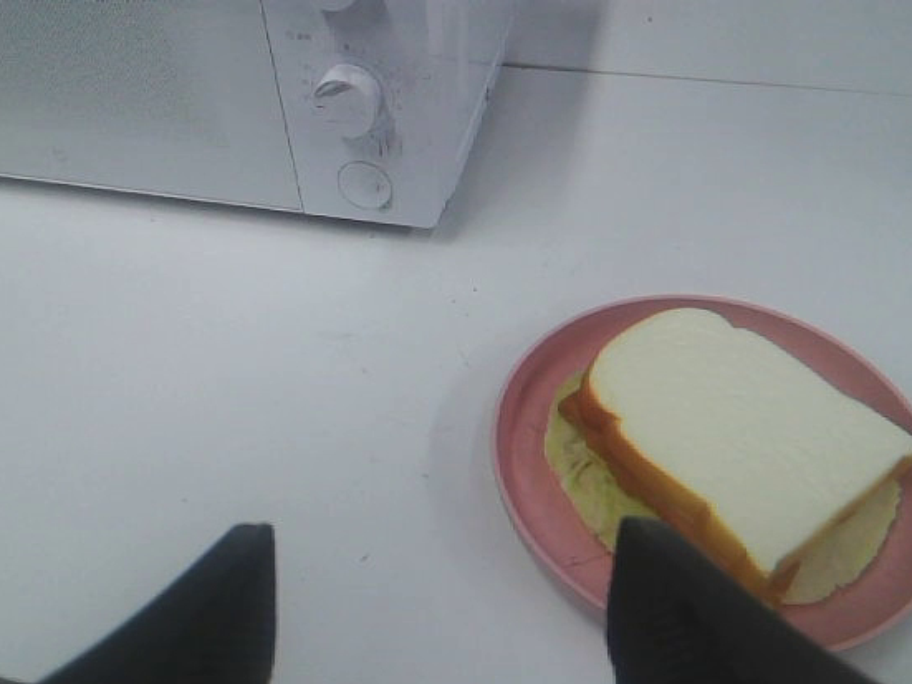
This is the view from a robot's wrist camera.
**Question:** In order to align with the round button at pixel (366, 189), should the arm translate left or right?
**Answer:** Left.

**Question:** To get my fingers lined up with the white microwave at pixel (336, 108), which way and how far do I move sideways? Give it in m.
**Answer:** 0.05m left.

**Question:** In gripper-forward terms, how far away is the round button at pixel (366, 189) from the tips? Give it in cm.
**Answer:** 43cm.

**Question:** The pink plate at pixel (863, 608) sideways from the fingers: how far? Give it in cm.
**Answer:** 18cm right.

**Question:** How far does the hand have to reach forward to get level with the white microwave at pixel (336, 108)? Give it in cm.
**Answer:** 39cm.

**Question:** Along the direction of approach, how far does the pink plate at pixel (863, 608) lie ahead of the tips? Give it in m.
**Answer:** 0.19m.

